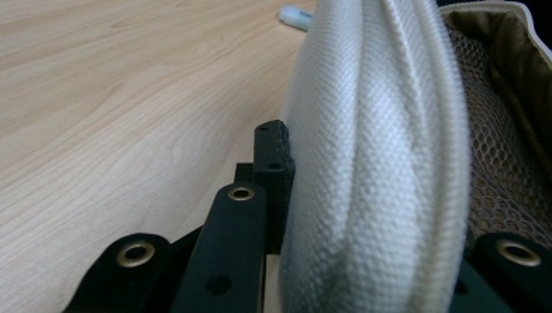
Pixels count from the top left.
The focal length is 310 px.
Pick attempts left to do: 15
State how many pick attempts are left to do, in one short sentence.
There are 15 pick attempts left to do.

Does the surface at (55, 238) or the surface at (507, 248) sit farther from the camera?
The surface at (55, 238) is farther.

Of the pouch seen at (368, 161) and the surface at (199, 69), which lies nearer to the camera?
The closer one is the pouch seen at (368, 161).

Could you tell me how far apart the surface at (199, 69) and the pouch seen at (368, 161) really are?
Approximately 0.240 metres.

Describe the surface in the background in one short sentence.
It is a light surface with a wood-grain pattern.

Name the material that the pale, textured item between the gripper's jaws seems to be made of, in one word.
Fabric

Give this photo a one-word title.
Gripped

